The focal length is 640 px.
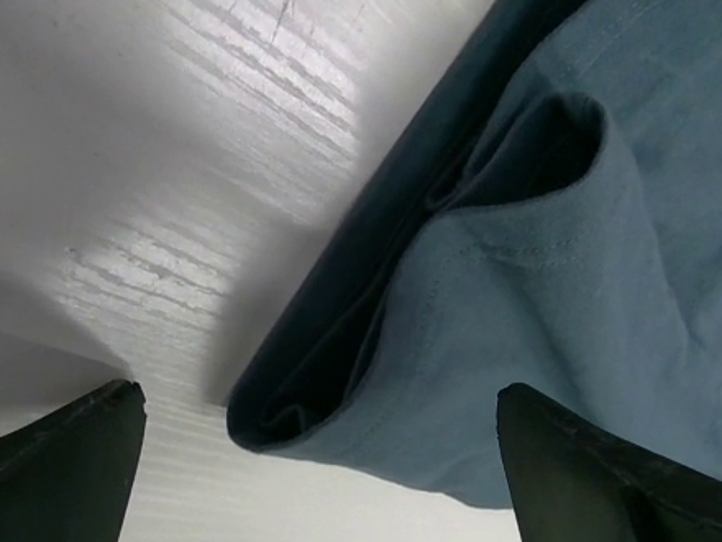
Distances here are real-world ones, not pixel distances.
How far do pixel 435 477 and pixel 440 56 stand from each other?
0.13 m

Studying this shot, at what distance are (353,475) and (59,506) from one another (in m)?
0.13

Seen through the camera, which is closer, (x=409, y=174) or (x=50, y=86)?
(x=50, y=86)

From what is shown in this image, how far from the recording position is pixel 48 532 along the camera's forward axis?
9.6 centimetres

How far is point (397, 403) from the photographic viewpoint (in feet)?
0.53

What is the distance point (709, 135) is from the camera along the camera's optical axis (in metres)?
0.20

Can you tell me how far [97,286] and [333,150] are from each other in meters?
0.06

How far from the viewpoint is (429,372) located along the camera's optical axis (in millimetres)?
168

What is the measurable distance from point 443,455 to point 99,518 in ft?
0.37

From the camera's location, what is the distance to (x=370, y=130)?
15.0cm

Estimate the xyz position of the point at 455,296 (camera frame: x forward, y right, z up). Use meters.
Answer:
(0.168, 0.024, -0.007)

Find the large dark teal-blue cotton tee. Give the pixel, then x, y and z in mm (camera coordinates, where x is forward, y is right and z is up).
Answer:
(606, 291), at (166, 63, -5)

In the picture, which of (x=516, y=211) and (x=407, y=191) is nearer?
(x=516, y=211)

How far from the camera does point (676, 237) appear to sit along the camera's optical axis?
8.49 inches

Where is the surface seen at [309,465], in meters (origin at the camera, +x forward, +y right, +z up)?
(0.199, -0.016, -0.061)

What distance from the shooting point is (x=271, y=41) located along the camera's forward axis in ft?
0.42

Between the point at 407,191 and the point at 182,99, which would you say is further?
the point at 407,191

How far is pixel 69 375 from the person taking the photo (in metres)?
0.14
